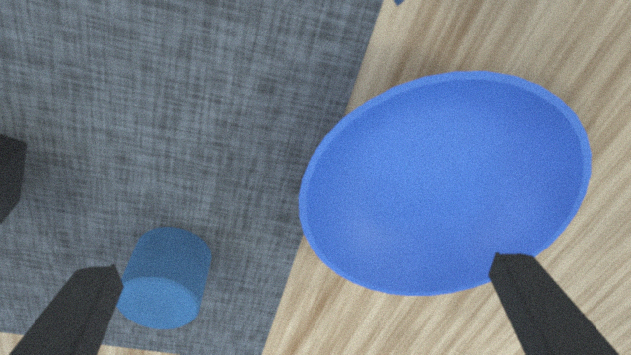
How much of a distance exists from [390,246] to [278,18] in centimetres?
12.3

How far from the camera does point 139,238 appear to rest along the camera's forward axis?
22.8 cm

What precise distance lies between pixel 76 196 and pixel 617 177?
0.264 metres

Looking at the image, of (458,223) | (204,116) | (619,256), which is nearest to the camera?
(204,116)

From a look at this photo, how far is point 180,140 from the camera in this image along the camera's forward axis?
7.65 inches

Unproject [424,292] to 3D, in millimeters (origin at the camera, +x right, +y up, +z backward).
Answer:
(55, -58, -219)

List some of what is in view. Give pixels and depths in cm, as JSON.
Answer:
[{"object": "cylinder", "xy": [165, 278], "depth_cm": 19.9}, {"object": "bowl", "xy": [444, 181], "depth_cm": 20.6}]

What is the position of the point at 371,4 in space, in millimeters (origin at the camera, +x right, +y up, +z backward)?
(21, 64, -161)

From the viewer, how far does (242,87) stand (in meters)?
0.180

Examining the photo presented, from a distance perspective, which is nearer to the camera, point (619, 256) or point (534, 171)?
point (534, 171)

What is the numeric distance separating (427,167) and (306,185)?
6.1 cm

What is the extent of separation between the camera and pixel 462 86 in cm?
16.4

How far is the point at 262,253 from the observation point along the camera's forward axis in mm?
239

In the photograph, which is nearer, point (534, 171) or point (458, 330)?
point (534, 171)

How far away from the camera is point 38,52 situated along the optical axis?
0.169 meters

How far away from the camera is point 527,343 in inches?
3.56

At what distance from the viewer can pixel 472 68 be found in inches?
7.01

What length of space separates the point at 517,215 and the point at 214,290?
17.0cm
